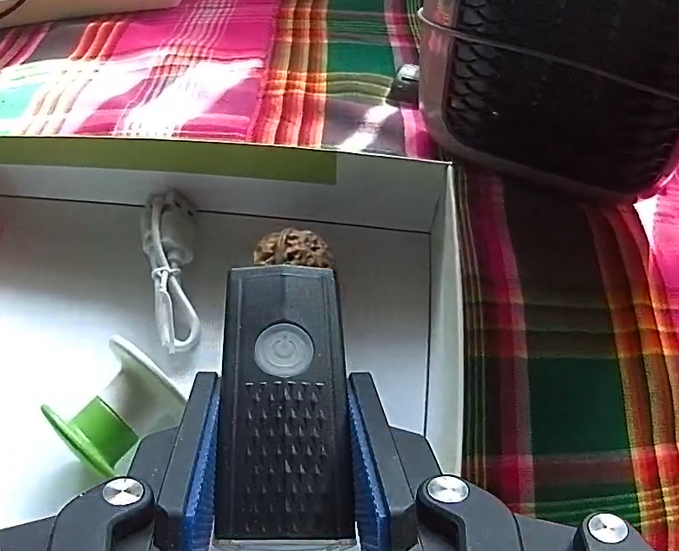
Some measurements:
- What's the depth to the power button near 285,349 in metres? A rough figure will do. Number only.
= 0.11
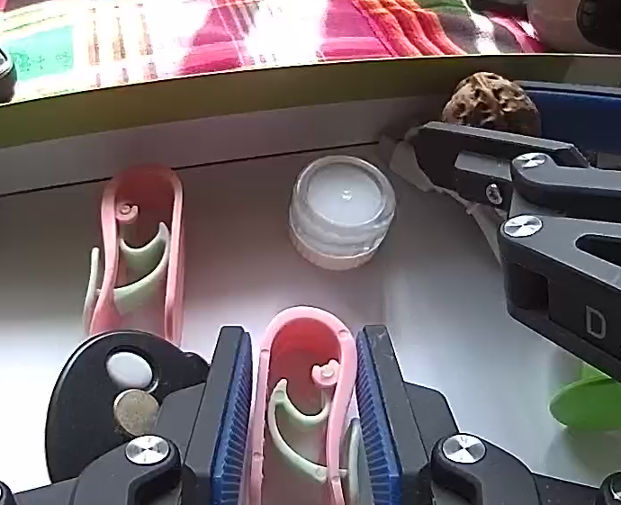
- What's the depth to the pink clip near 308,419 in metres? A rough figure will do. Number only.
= 0.11
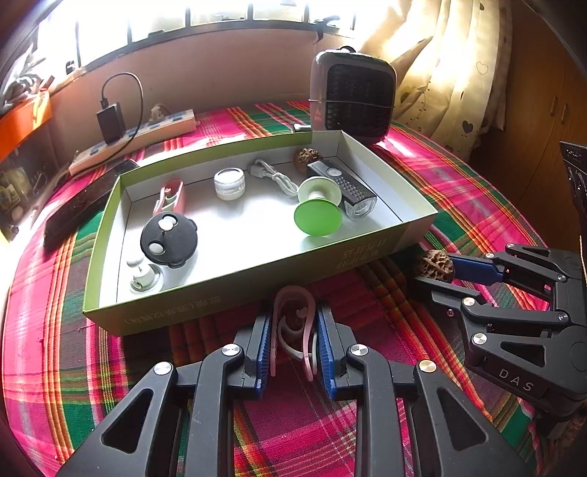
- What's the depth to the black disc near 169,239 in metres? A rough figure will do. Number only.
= 0.14
